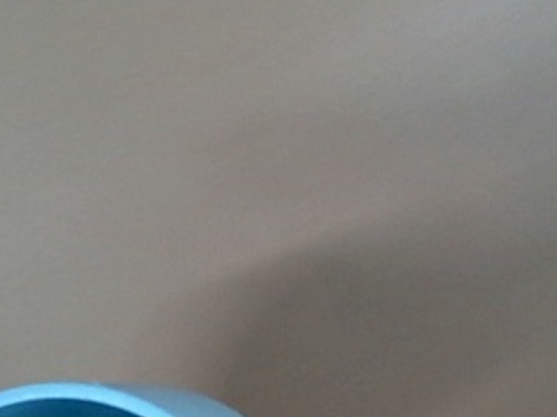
From the lens, point (x=325, y=246) is about 292 mm away.
Checking point (x=0, y=406) against point (x=65, y=268), the farther from the camera turns out to be point (x=65, y=268).
The estimated depth of point (x=372, y=113) from the camera is 293 mm.
The z-distance from the camera to point (x=376, y=223) is 294 mm.
The straight-line distance between point (x=372, y=113) and point (x=65, y=268) is 127 mm.
